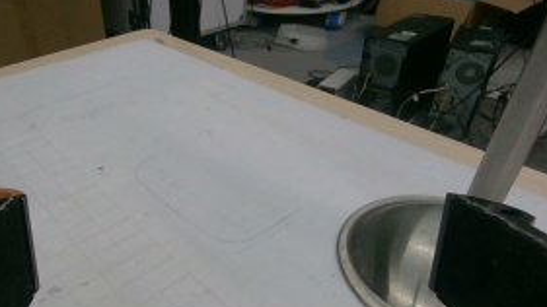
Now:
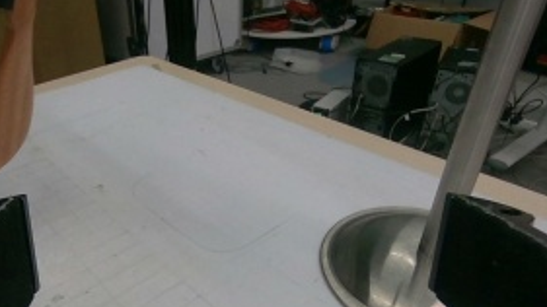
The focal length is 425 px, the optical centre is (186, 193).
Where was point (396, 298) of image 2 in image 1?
[416, 295]
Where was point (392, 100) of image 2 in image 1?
[400, 79]
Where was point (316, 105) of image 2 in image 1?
[322, 84]
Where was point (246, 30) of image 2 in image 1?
[251, 4]
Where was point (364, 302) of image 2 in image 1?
[386, 299]
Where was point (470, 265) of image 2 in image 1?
on the gripper
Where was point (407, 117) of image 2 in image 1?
[416, 98]
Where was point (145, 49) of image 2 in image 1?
[147, 23]
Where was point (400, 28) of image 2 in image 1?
[410, 4]
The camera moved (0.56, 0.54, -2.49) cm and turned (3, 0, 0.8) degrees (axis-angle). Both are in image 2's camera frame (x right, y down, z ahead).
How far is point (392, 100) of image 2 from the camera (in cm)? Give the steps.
Same point in image 1: (400, 79)
Lens distortion: small
Without the rotation = (400, 79) rotated by (-3, 0, -0.8) degrees = (396, 100)
Shift in x = 396 - 392 = 4 px, too small to triangulate
Depth ≈ 160.7 cm
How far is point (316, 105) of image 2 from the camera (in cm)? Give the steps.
Same point in image 1: (322, 84)
Lens distortion: small
Without the rotation = (322, 84) rotated by (-3, 0, -0.8) degrees = (319, 106)
Shift in x = 319 - 316 = 3 px, too small to triangulate
Depth ≈ 184.4 cm
